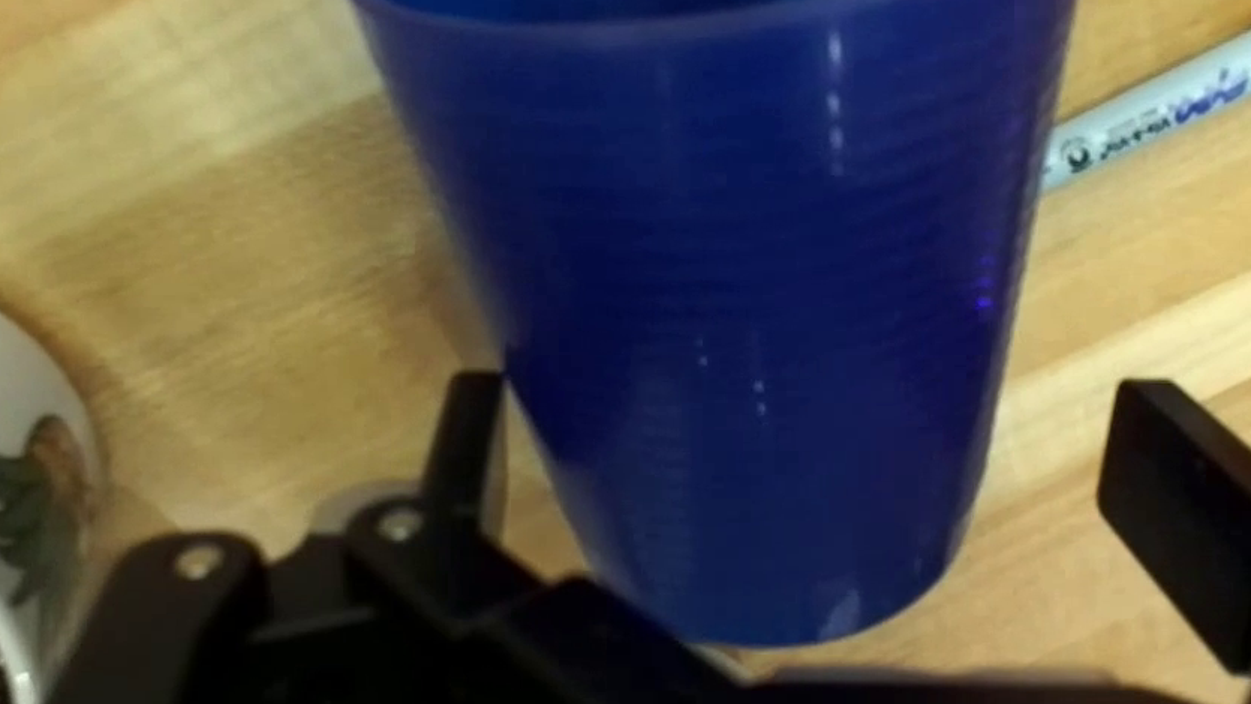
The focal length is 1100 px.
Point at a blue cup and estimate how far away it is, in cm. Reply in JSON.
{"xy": [757, 217], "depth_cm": 10.4}
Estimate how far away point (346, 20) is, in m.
0.17
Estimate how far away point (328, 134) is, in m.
0.17
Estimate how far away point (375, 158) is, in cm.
17.5
